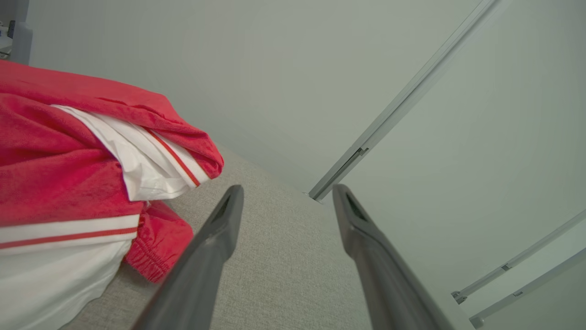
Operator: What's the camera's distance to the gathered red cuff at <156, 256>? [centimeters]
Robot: From where the picture was taken, the gathered red cuff at <156, 256> is about 16.4 cm away.
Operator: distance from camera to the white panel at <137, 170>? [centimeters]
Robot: The distance from the camera to the white panel at <137, 170> is 15.6 cm.
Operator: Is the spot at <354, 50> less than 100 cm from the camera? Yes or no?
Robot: yes
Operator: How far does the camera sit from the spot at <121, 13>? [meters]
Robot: Measured from the camera, the spot at <121, 13> is 0.564 m away.
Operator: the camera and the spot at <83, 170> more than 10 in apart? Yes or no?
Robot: no
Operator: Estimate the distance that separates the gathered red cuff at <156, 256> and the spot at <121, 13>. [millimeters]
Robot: The 3D distance between the gathered red cuff at <156, 256> and the spot at <121, 13> comes to 724 mm.
